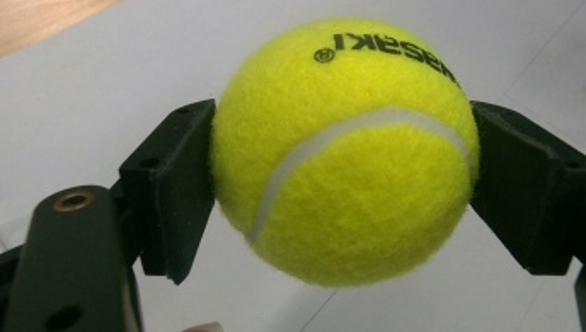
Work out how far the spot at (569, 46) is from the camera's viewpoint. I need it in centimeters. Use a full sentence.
The range from the camera to the spot at (569, 46) is 33.3 cm.
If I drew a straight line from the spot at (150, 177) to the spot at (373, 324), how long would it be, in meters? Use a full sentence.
Between the spot at (150, 177) and the spot at (373, 324), the distance is 0.177 m.
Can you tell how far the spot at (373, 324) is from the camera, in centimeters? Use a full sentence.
The spot at (373, 324) is at a depth of 20.7 cm.
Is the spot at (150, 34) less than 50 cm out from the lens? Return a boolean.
True
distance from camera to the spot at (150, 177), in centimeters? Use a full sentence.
The spot at (150, 177) sits 7.2 cm from the camera.
